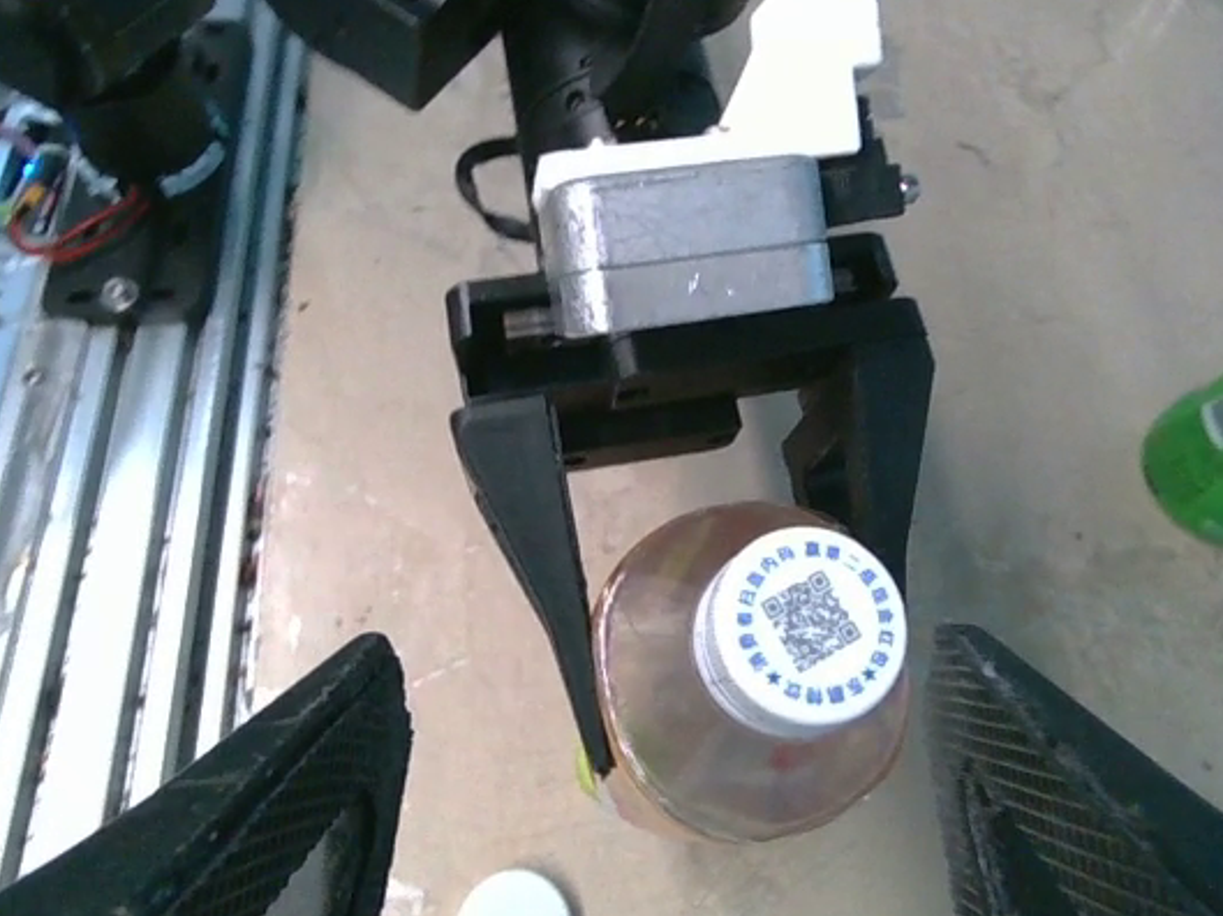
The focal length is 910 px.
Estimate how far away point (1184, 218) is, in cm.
50.4
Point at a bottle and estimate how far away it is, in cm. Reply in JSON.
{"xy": [747, 766], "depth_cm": 15.8}
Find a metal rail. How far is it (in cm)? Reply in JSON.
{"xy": [54, 396], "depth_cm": 38.7}
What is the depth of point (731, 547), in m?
0.174
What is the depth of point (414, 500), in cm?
37.9
